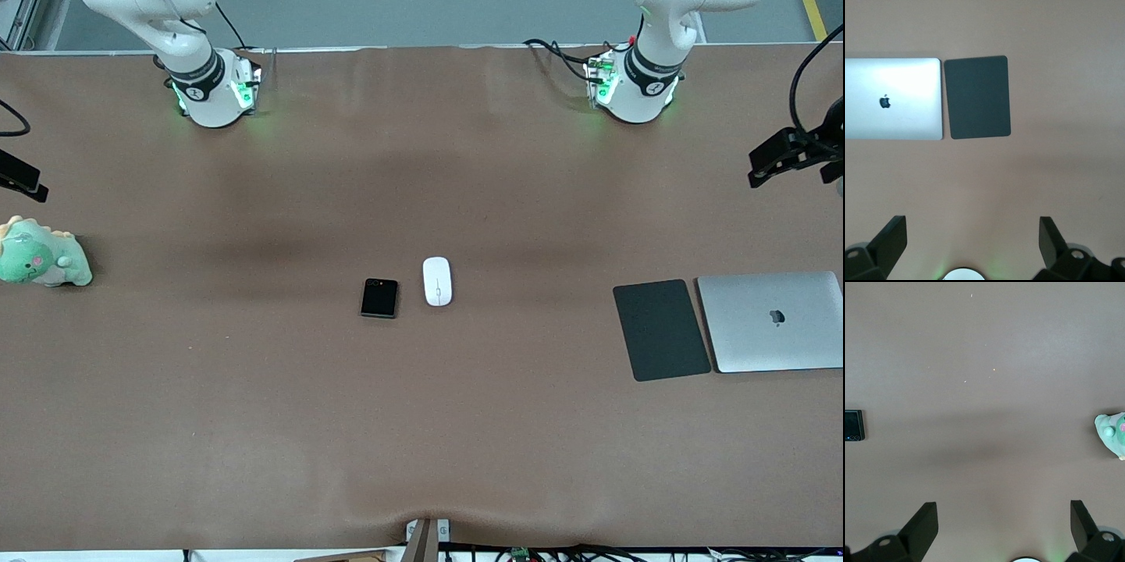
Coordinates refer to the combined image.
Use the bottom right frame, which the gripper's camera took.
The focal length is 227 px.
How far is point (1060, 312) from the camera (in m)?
0.537
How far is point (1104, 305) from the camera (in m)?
0.533
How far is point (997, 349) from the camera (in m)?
0.557
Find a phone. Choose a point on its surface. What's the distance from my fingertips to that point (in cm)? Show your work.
Where the fingertips would meet: pixel (1004, 505), depth ≈ 16.4 cm
Phone: pixel (847, 425), depth ≈ 58.7 cm
Forward = object depth - fingertip depth = 58.7 - 16.4 = 42.3 cm
Right of the fingertips ≈ -44.0 cm
Down from the fingertips ≈ -5.4 cm
Distance = √(forward² + right² + down²) = √(42.3² + (-44.0)² + (-5.4)²) = 61.3 cm
